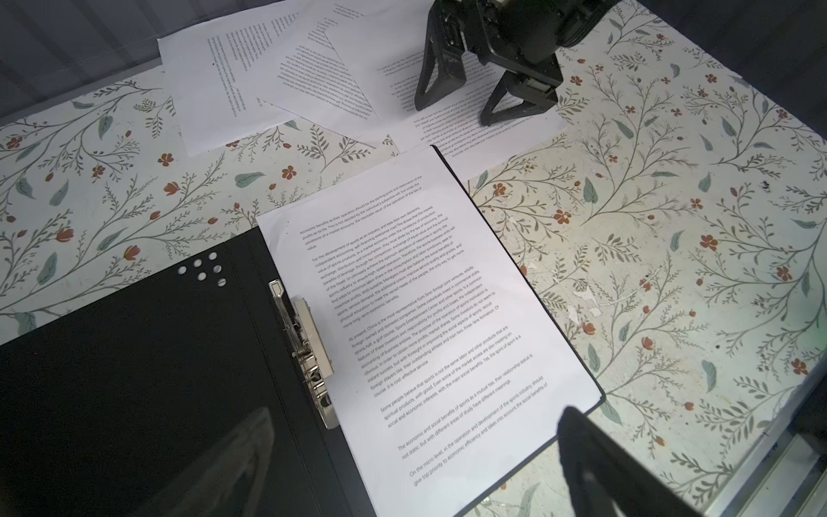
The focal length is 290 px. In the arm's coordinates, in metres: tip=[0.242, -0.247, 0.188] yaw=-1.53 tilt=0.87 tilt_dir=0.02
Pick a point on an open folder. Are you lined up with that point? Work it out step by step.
Open folder: at (134, 380)
Spot straight below the gripper: (407, 404)
Gap right in the picture ~ -0.239 m
Gap up in the picture ~ 0.020 m
Picture right, in the arm's axes = (cos(yaw), sin(yaw)) = (cos(-1.53), sin(-1.53)) = (0.041, -0.999)
Picture up, in the arm's axes = (-sin(yaw), cos(yaw)) = (0.999, 0.041)
Move = gap right * picture right + gap up * picture up = -0.239 * (0.041, -0.999) + 0.020 * (0.999, 0.041) = (0.010, 0.240) m
Target = tip + move = (0.242, -0.247) + (0.010, 0.240) = (0.252, -0.007) m
Distance to move = sqrt(0.010**2 + 0.240**2) = 0.240 m
Lined up (within 0.02 m)? 0.240 >= 0.02, so no
